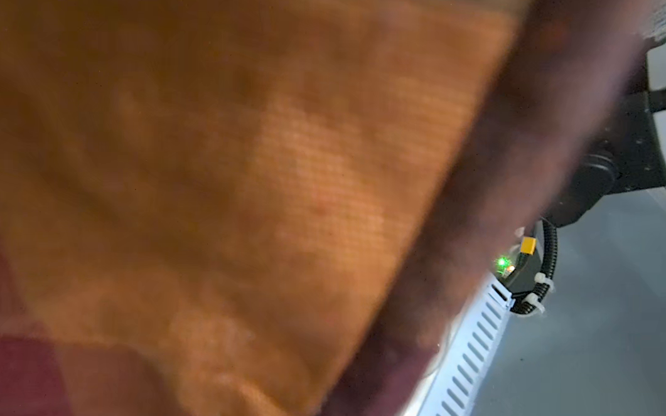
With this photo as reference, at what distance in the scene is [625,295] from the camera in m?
0.524

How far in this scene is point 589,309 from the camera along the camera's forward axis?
0.482m

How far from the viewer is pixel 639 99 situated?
28.6cm

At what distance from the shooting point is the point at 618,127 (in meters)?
0.297

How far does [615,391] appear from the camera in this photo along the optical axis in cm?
45.7

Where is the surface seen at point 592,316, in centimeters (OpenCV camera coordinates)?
(23.5, 10.0, 48.2)

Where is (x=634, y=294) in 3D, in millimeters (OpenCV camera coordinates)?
(293, 87, 532)

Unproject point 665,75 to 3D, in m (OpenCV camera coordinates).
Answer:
(0.168, -0.064, 0.289)

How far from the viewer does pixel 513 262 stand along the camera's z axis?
442 mm

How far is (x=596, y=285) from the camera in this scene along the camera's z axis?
503 mm

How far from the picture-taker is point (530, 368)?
0.408 metres

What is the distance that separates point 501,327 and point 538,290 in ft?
0.193

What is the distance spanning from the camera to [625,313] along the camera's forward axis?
511 millimetres
